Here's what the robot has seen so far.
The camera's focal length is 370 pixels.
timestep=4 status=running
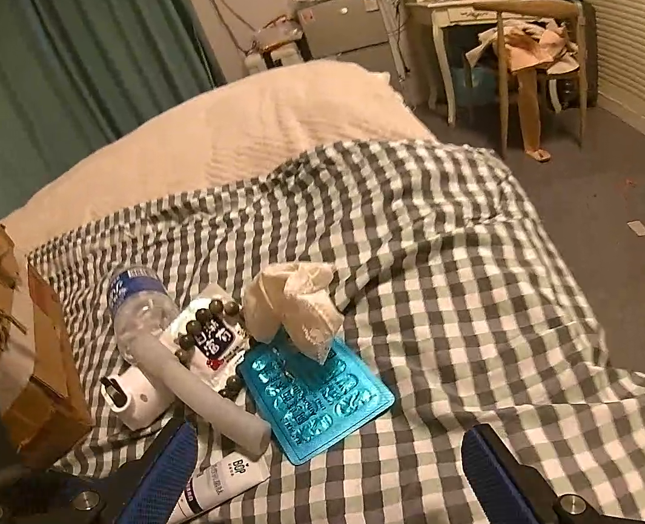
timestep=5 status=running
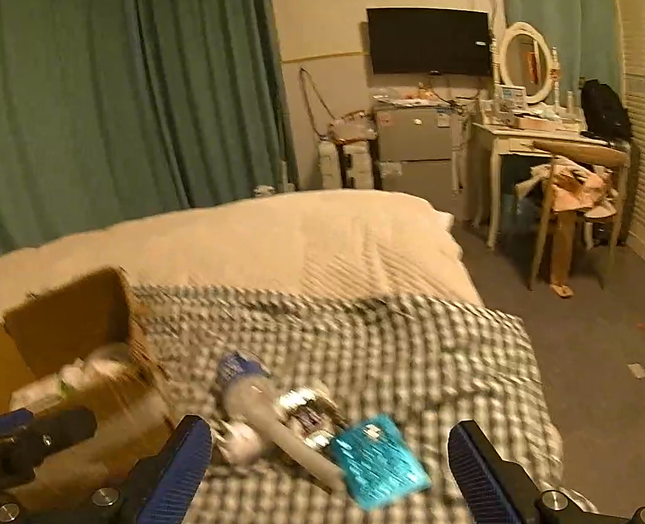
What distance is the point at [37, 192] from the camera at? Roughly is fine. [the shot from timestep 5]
The point at [37, 192] sits about 127 cm away.
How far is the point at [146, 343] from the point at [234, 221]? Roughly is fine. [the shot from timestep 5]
I'd say 45 cm.
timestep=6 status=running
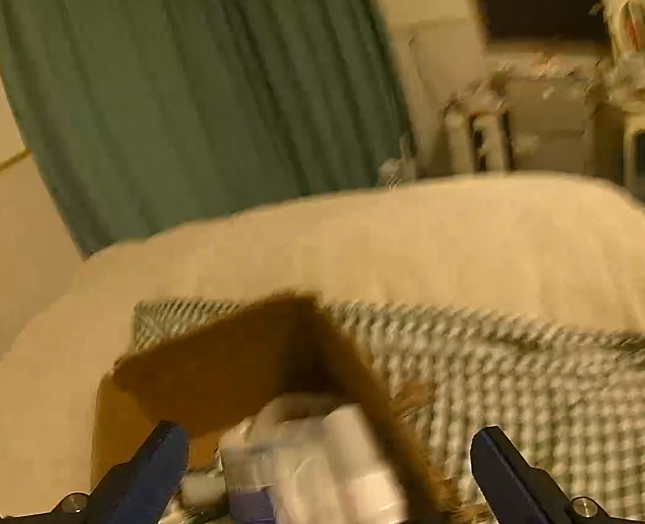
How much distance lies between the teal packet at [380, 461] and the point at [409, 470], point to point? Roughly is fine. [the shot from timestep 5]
They're about 3 cm apart.
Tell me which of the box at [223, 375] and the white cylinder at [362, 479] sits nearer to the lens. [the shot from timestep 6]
The white cylinder is the nearer one.
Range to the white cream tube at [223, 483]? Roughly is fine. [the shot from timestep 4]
Estimated at 19 cm.
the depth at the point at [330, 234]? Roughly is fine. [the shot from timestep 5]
Roughly 67 cm.
